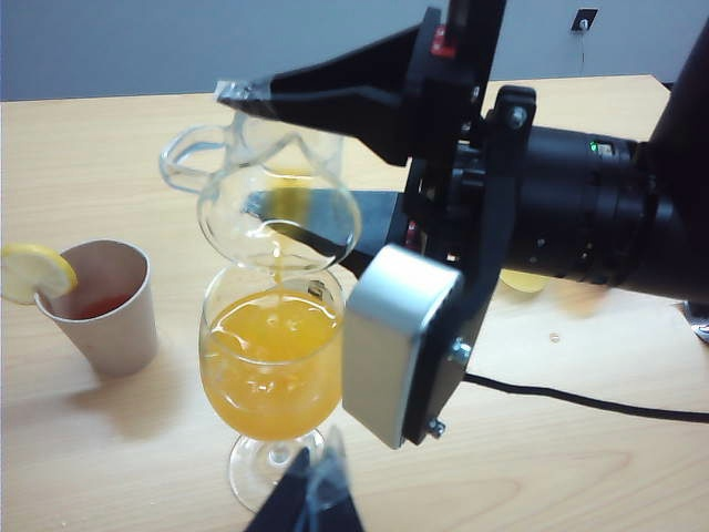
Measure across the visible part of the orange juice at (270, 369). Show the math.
Real span ≈ 7.3 cm
Edge pixels: (270, 290), (270, 439)
Apparent span = 439 - 290 = 149 px
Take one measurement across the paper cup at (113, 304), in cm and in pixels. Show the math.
Real span ≈ 10.3 cm
Edge pixels: (65, 252), (156, 350)
Apparent span = √((156 - 65)² + (350 - 252)²) = 134 px
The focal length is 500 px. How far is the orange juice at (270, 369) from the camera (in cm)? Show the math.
Depth = focal length × real span / apparent span = 500 × 7.3 / 149 = 24.5 cm
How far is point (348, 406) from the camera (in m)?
0.162
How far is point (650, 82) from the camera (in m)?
0.871
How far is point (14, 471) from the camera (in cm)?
35.2
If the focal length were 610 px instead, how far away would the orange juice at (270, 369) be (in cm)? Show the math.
Depth = focal length × real span / apparent span = 610 × 7.3 / 149 = 29.9 cm
